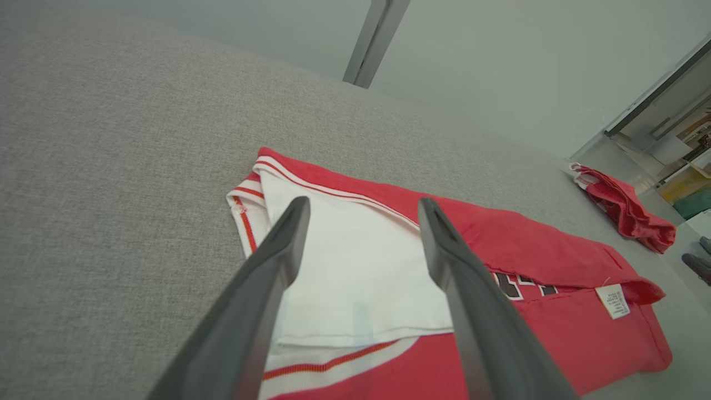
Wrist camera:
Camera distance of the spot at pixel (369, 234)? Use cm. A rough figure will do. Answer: 20 cm.
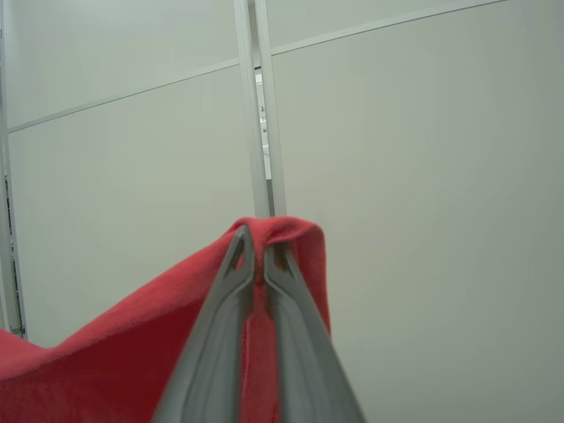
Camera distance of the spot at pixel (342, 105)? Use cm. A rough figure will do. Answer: 74 cm.
